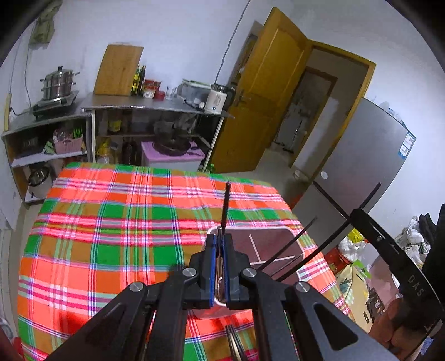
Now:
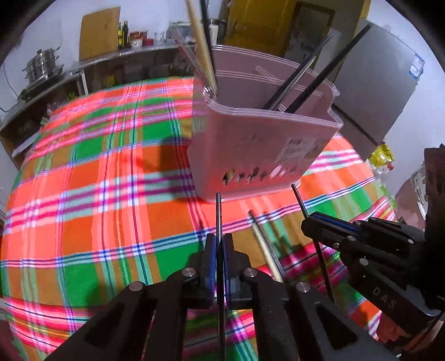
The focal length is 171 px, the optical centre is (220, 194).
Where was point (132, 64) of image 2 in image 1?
[140, 112]
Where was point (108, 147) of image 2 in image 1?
[125, 260]
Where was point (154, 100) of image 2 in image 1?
[161, 211]
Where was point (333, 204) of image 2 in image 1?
hidden
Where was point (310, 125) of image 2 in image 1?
hidden
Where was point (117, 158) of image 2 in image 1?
[134, 274]
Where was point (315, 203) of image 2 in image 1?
hidden
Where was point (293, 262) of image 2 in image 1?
[250, 353]
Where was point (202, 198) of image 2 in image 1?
[196, 315]
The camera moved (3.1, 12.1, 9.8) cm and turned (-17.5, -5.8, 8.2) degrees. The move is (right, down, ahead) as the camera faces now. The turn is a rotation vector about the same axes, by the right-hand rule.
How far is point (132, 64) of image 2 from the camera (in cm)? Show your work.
Match in image 1: (140, 112)
Lens distortion: too large to triangulate
Estimated depth ≈ 94.1 cm
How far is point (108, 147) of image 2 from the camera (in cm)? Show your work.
Match in image 1: (125, 260)
Lens distortion: too large to triangulate
Estimated depth ≈ 19.7 cm
